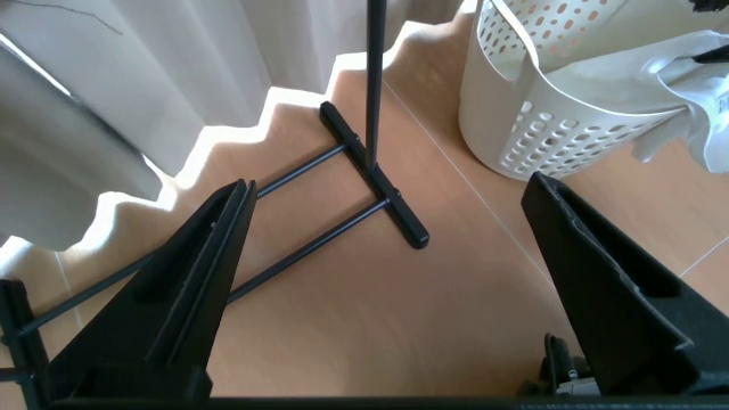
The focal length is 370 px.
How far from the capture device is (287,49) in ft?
2.467

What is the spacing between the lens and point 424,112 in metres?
0.908

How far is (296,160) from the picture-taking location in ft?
2.841

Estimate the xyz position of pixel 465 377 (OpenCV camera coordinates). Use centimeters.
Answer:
(19.3, 32.0, 68.8)

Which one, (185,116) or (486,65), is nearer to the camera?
(486,65)

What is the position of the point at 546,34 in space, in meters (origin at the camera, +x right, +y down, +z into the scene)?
(0.416, -0.384, 0.833)

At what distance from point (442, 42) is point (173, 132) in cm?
69.9

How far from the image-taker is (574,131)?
58.7 cm

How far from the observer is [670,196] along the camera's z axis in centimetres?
81.3

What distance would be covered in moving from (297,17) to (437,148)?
16.12 inches

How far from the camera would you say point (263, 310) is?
73.9 cm

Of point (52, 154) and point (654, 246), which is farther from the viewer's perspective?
point (654, 246)

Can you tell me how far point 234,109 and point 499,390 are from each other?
763mm

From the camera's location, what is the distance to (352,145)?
838 millimetres

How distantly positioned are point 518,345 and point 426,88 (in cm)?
62.0

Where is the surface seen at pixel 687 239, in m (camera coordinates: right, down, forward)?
(0.685, 0.073, 0.776)

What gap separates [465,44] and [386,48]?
222mm

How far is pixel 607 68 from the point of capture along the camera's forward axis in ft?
2.081

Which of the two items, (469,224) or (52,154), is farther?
(469,224)

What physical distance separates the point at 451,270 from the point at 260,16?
0.611 metres

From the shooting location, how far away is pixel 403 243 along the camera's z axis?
78.6cm
